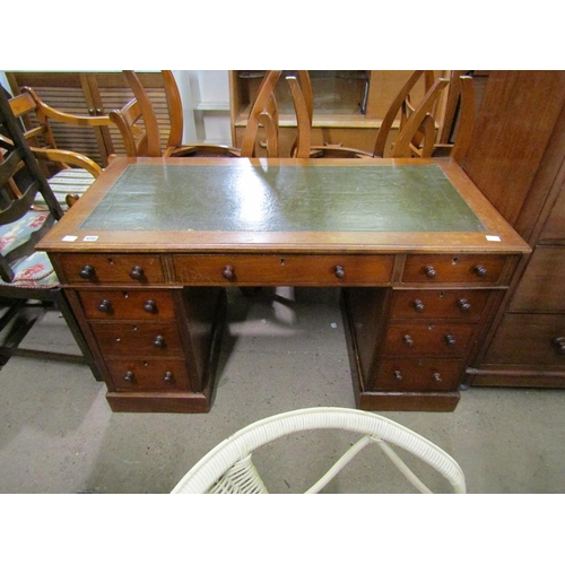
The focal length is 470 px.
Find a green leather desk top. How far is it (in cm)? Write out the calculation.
Position in the image: (284, 200)
Endpoints: (101, 200), (463, 200)
Size in pixels = 463 - 101 = 362 px
Real size ~ 113.9 cm
Distance = focal length * real size / size in pixels = 470 * 113.9 / 362 = 147.9 cm
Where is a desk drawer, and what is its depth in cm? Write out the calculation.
Position in the image: (283, 270)
Endpoints: (176, 270), (391, 270)
Size in pixels = 391 - 176 = 215 px
Real size ~ 61.6 cm
Distance = focal length * real size / size in pixels = 470 * 61.6 / 215 = 134.7 cm
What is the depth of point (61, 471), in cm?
153.0
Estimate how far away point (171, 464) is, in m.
1.557
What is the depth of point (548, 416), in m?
1.708
